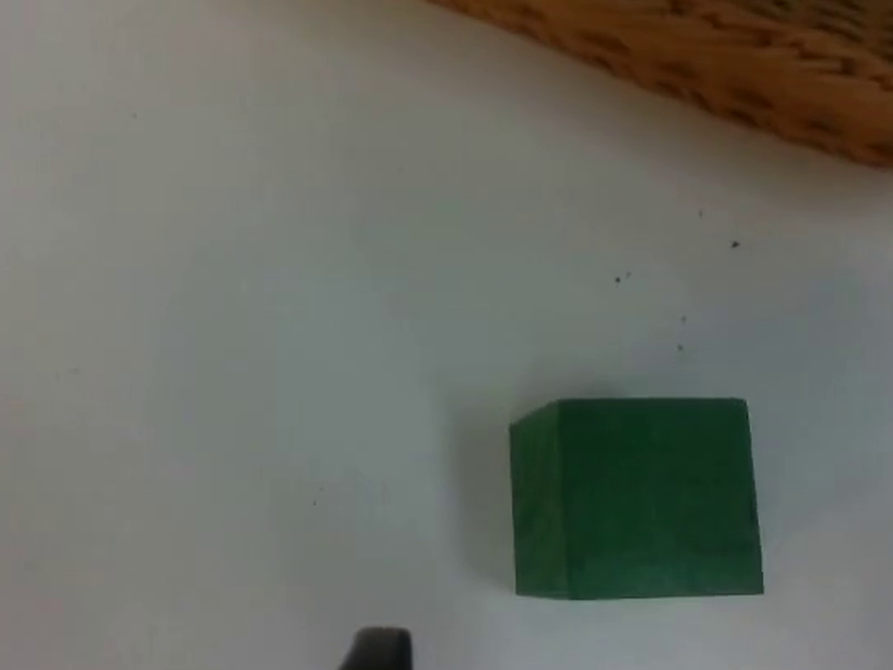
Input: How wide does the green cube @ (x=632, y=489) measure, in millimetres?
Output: 65
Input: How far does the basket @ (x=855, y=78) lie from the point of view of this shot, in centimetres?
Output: 26.2
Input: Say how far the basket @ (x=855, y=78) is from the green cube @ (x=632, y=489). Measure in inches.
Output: 4.7
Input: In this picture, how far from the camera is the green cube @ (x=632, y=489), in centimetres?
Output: 24.5
